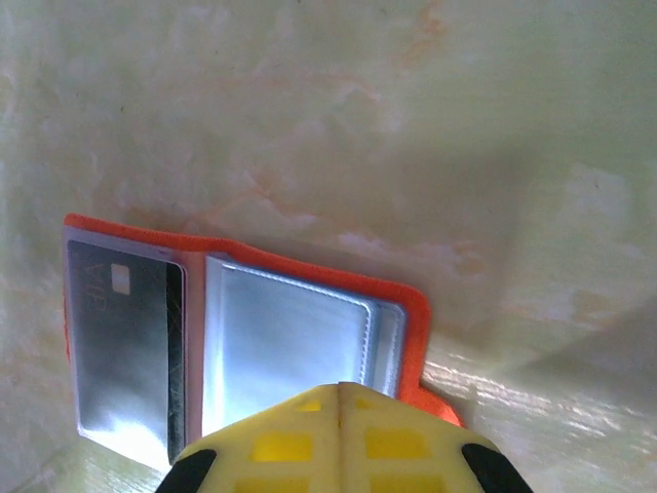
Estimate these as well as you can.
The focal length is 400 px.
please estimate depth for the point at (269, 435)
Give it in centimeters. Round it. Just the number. 7
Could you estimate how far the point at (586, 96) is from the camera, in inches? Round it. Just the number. 3
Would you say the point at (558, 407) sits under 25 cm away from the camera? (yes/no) yes
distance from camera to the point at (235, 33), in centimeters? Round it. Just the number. 12
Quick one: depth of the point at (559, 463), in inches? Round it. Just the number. 4
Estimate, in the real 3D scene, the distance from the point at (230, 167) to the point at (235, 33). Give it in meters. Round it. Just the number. 0.04
